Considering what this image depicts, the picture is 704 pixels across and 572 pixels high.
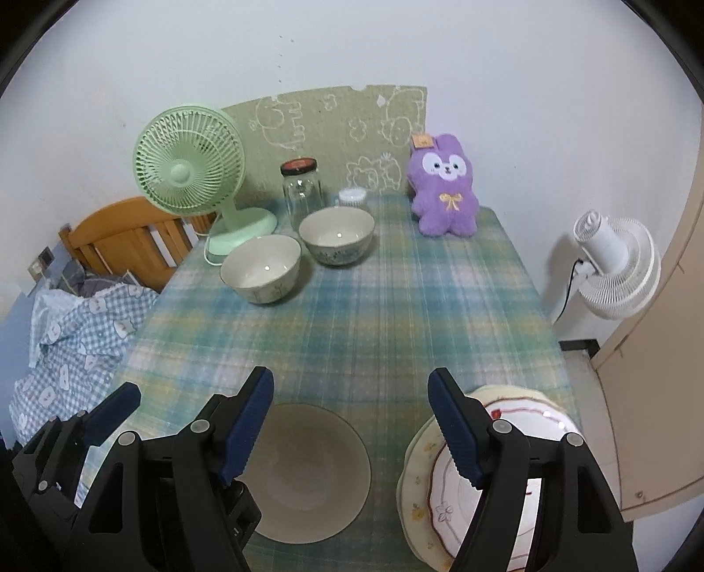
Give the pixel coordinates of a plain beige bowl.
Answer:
(308, 471)

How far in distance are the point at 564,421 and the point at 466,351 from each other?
0.16m

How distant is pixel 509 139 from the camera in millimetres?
450

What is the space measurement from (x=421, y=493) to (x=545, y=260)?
786 mm

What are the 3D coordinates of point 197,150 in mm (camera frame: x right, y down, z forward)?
(-231, -228, 317)

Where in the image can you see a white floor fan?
(616, 273)

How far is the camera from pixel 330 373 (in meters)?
0.32

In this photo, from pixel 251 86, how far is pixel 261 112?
71mm

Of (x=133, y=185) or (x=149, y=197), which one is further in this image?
(x=133, y=185)

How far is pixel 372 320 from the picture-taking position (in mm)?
370

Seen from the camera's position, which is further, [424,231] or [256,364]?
[424,231]

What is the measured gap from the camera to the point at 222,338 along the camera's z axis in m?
0.37

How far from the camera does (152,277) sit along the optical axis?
83.5 cm

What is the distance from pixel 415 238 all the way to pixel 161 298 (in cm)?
51.2

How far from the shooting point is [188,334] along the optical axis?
0.38 m

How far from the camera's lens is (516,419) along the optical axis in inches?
8.40

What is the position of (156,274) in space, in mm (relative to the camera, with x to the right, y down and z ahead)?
(-725, -100, 824)

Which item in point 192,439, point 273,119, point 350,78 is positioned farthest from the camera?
point 273,119

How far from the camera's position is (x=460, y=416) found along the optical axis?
0.08 metres
